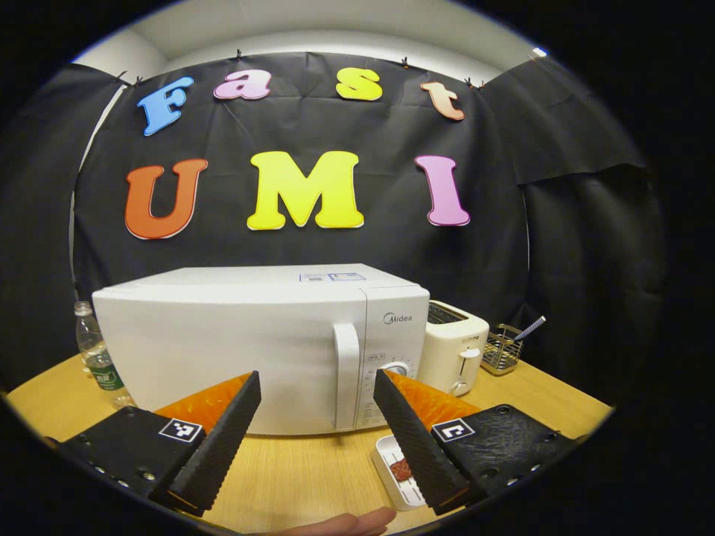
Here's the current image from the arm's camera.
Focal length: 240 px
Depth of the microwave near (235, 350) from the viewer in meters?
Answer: 0.193
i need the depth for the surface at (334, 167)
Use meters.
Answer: 0.654
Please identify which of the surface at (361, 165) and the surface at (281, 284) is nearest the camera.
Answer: surface at (281, 284)
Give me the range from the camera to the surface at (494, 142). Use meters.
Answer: 0.718
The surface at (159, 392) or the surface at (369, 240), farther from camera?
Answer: surface at (369, 240)
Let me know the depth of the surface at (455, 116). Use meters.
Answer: 0.714
